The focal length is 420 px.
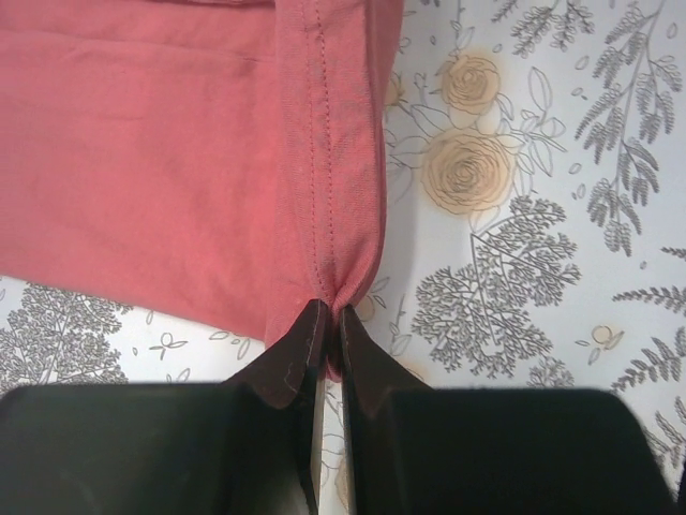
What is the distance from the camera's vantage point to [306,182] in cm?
14.4

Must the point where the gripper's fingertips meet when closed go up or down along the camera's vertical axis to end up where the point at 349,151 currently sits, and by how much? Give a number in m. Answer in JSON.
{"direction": "up", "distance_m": 0.054}

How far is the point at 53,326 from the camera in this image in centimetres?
22.9

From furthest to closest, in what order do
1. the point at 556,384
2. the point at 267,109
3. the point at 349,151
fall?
the point at 267,109 → the point at 556,384 → the point at 349,151

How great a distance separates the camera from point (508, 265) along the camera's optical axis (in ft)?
0.60

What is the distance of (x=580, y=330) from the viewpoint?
6.95 inches

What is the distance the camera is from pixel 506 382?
181mm

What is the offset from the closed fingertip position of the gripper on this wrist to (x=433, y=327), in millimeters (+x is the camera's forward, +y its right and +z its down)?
(39, 46, 12)

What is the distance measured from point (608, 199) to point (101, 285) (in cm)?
24.5

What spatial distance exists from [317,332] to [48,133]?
209 mm

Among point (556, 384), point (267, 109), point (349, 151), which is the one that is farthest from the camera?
point (267, 109)

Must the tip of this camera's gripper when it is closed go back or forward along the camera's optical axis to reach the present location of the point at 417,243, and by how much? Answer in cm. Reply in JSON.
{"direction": "forward", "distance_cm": 4.3}

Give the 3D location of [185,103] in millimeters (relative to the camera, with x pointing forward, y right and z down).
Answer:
(213, -76, -80)

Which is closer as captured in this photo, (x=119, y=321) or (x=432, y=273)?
(x=432, y=273)

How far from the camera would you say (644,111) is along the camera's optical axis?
17.8 centimetres

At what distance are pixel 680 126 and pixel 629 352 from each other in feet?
0.32

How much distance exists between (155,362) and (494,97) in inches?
8.23

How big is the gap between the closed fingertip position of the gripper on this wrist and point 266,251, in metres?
0.06

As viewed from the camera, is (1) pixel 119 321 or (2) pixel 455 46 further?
(1) pixel 119 321

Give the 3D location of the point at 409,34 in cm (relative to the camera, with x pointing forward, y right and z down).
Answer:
(20.1, 3.6, -10.9)

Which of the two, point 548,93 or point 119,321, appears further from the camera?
point 119,321

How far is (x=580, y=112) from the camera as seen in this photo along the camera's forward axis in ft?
0.60

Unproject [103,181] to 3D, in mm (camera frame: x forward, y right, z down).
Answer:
(217, -120, -41)

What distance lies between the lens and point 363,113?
0.14 m

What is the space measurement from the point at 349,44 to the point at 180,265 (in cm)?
12.9

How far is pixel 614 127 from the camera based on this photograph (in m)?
0.18

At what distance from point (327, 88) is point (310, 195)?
0.04 m
